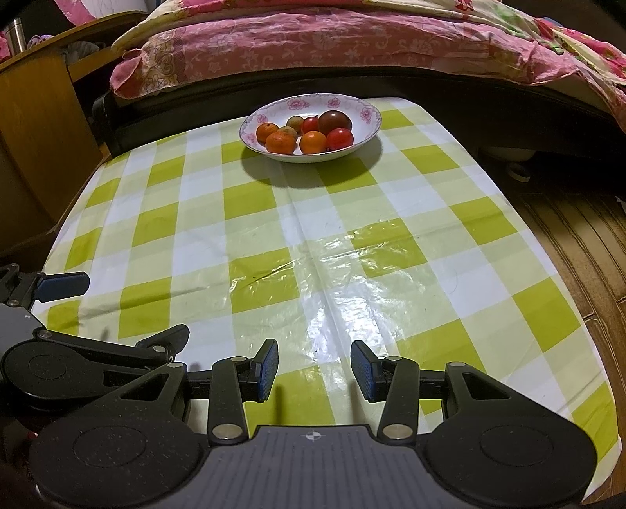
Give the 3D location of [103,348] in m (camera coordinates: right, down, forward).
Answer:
(-0.097, 0.033, 0.104)

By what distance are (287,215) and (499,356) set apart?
223mm

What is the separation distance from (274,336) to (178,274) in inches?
4.36

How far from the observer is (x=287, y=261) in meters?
0.243

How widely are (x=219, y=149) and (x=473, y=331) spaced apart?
1.233 ft

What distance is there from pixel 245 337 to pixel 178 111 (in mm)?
395

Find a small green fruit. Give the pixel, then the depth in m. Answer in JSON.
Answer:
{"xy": [294, 122], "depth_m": 0.341}

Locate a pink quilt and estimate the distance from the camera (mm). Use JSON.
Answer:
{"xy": [313, 47], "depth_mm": 343}

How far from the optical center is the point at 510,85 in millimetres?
382

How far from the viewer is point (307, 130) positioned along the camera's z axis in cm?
33.3

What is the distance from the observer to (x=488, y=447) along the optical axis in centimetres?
4.4

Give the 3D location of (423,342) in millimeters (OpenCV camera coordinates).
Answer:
(77, 46, 190)

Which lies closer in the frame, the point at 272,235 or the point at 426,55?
the point at 272,235

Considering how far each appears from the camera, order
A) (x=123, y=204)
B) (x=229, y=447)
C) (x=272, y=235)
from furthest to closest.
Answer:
(x=123, y=204), (x=272, y=235), (x=229, y=447)

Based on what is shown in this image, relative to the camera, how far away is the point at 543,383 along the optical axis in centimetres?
15.3

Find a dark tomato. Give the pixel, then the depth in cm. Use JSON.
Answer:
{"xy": [335, 120], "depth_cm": 30.7}

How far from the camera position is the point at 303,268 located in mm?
237

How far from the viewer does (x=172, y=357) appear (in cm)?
14.6

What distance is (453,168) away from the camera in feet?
0.971

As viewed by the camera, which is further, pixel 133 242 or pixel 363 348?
pixel 133 242
